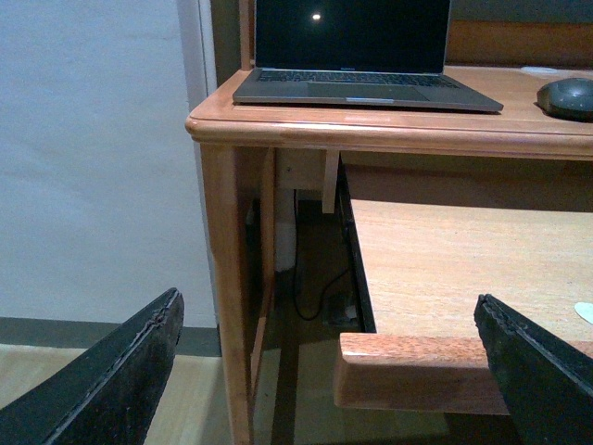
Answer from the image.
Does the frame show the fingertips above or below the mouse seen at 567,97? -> below
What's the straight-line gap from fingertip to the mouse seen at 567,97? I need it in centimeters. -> 44
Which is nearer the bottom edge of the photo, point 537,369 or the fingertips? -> point 537,369
